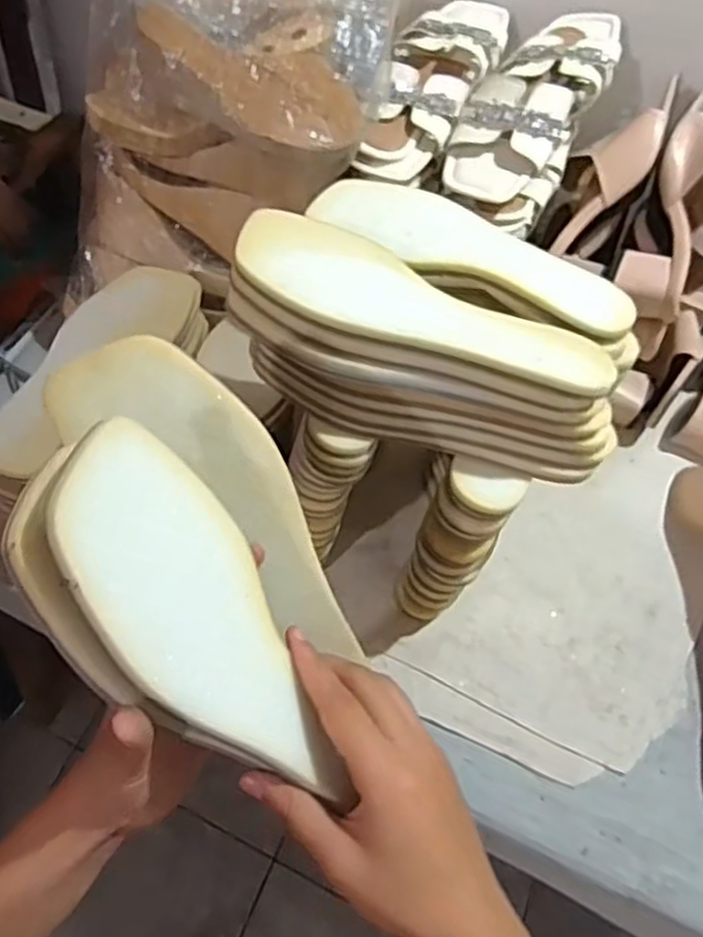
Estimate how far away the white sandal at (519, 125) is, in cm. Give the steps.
Opposite edges: (602, 12), (494, 224)
True span ~ 22.4 cm
Apparent span = sqrt((602 - 494)**2 + (224 - 12)**2) = 238 px
Focal length ~ 720 px
Depth = focal length * true span / apparent span = 720 * 22.4 / 238 = 67.8 cm
